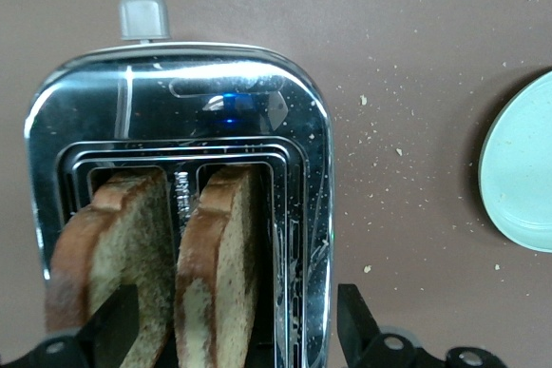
### Is it true that the blue plate @ 521,160 is anywhere but the left half of the image?
yes

### Should a person facing the camera turn right to look at the toaster?
yes

### Would taping a card over the right half of the image leave the blue plate @ 521,160 mostly uncovered?
no

